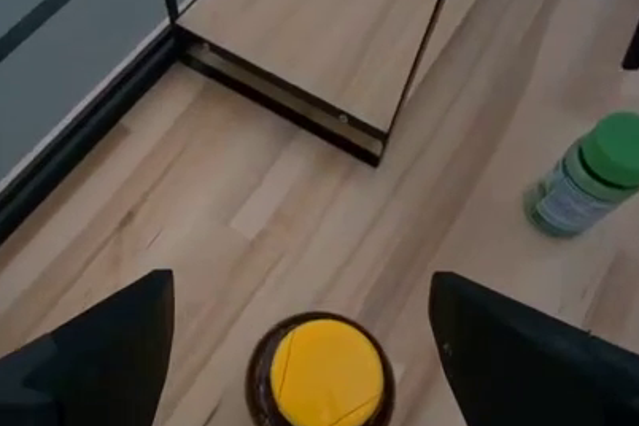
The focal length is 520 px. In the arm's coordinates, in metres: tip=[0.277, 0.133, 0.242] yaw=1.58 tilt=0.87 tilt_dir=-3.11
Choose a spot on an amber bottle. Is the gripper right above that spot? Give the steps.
Amber bottle: pixel (320, 387)
Where the gripper would land: (297, 399)
Error right in the picture ≈ 0.010 m
Error up in the picture ≈ 0.005 m
Picture right, in the arm's axes = (cos(yaw), sin(yaw)) = (cos(1.58), sin(1.58)) = (-0.009, 1.000)
Picture up, in the arm's axes = (-sin(yaw), cos(yaw)) = (-1.000, -0.009)
Move = error right × picture right + error up × picture up = 0.010 × (-0.009, 1.000) + 0.005 × (-1.000, -0.009) = (-0.005, 0.010) m
New position = tip + move = (0.277, 0.133) + (-0.005, 0.010) = (0.272, 0.143) m
Distance to move = √((-0.005)² + 0.010²) = 0.011 m
Lined up (within 0.02 m)? 0.011 < 0.02, so yes
